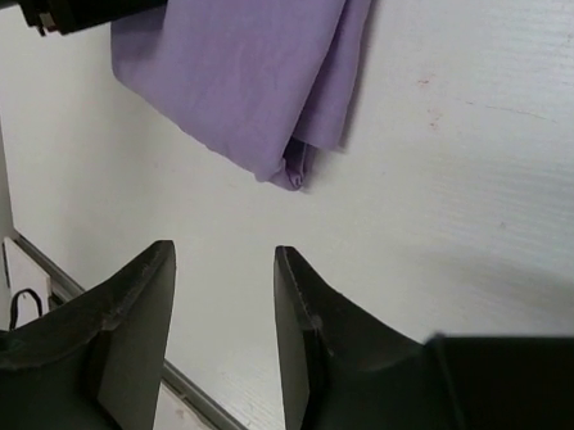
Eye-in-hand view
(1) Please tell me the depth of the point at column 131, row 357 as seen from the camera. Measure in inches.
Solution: About 3.7 in
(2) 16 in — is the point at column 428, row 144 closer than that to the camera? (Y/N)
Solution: Y
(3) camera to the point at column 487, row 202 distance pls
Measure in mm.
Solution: About 244 mm
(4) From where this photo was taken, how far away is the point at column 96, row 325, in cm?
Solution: About 8.4 cm
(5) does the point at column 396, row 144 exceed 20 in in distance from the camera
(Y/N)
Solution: N
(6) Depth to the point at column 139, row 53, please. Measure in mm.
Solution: About 370 mm
